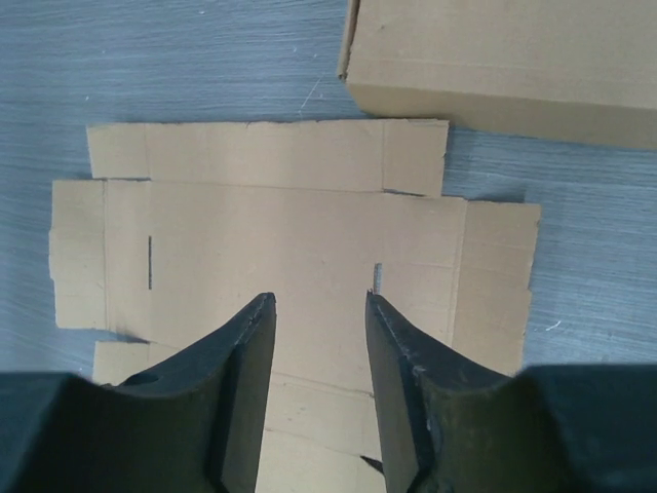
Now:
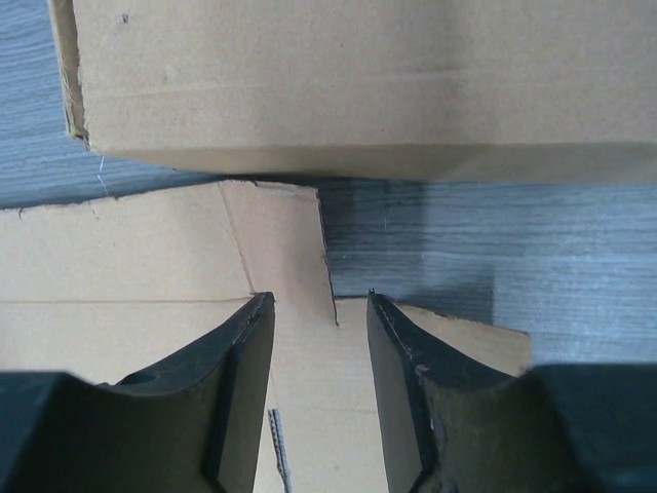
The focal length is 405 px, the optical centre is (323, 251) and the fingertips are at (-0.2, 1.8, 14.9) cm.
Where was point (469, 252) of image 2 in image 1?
[514, 175]
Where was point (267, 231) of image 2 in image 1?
[405, 149]
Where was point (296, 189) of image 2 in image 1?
[435, 121]
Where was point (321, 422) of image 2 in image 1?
[409, 273]
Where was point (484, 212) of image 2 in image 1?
[525, 154]
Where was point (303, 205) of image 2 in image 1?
[438, 130]
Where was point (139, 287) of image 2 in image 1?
[311, 179]
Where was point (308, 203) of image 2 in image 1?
[442, 128]
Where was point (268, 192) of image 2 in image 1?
[415, 124]
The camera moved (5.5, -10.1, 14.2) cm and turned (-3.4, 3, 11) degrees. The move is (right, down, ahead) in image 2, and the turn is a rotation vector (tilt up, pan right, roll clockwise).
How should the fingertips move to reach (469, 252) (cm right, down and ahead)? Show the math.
Match in image 1: (514, 175)
Lens distortion: small
Without the rotation = (514, 175) rotated by (3.4, -3, -11) degrees = (472, 119)
Shift in y = 119 − 252 = -133 px
Pixels from centre = 119 − 251 = -132 px
Depth = (focal length × move down − pixels from centre × move ahead) / shift = (405 × (-10.1) − (-132) × 14.2) / (-133) = (-4090.5 − (-1874.4)) / (-133) = -2216.1 / (-133) = 16.7 cm
Right of the camera = (x − centre x) × depth / focal length = (469 − 323) × 16.7 / 405 = 6.0 cm
Down from the camera = (y − centre y) × depth / focal length = (252 − 251) × 16.7 / 405 = 0.0 cm
From the fingertips = (right, down, depth) − fingertips = (6.0, 0.0, 16.7) − (-0.2, 1.8, 14.9) = (6.2, -1.8, 1.8) cm
Would the fingertips close on that exact spot? no
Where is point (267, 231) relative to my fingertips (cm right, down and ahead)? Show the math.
Match in image 1: (405, 149)
Lens distortion: small
Without the rotation = (405, 149) rotated by (3.4, -3, -11) degrees = (361, 112)
Shift in y = 112 − 231 = -119 px
Pixels from centre = 112 − 251 = -139 px
Depth = (focal length × move down − pixels from centre × move ahead) / shift = (405 × (-10.1) − (-139) × 14.2) / (-119) = (-4090.5 − (-1973.8)) / (-119) = -2116.7 / (-119) = 17.8 cm
Right of the camera = (x − centre x) × depth / focal length = (267 − 323) × 17.8 / 405 = -2.5 cm
Down from the camera = (y − centre y) × depth / focal length = (231 − 251) × 17.8 / 405 = -0.9 cm
From the fingertips = (right, down, depth) − fingertips = (-2.5, -0.9, 17.8) − (-0.2, 1.8, 14.9) = (-2.3, -2.7, 2.9) cm
Would the fingertips close on that exact spot? no
